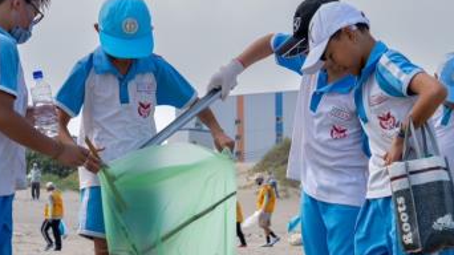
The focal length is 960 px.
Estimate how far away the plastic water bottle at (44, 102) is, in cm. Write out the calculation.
Edge pixels: (42, 70), (44, 133)
Actual size: about 32.1 cm
Size in the image = sqrt((44 - 42)^2 + (133 - 70)^2) = 63 px
Depth = focal length * actual size / size in the image = 960 * 32.1 / 63 = 489.1 cm
